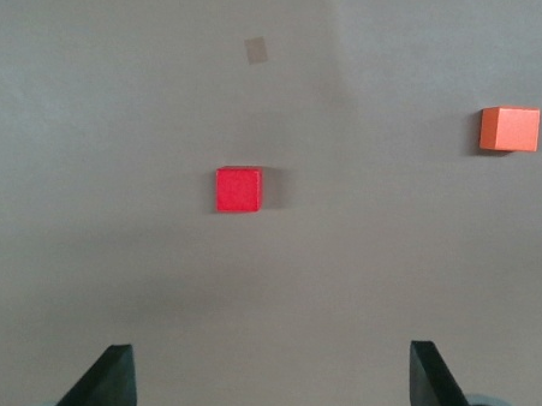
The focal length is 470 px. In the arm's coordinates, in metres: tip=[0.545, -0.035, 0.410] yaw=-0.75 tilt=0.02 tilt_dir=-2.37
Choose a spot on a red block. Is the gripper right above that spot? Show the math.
Red block: at (237, 183)
Going straight down, the gripper lands at: (296, 188)
Gap right in the image: about -0.067 m
Gap up in the image: about 0.013 m
Image right, in the arm's axes = (cos(yaw), sin(yaw)) = (cos(-0.75), sin(-0.75)) = (0.732, -0.682)
Image up, in the arm's axes = (-sin(yaw), cos(yaw)) = (0.682, 0.732)
Move = gap right * image right + gap up * image up = -0.067 * (0.732, -0.682) + 0.013 * (0.682, 0.732) = (-0.040, 0.055) m
New position = tip + move = (0.545, -0.035) + (-0.040, 0.055) = (0.505, 0.020) m
Length of the move = sqrt((-0.040)^2 + 0.055^2) = 0.068 m
Lined up (within 0.02 m)? 0.068 >= 0.02, so no
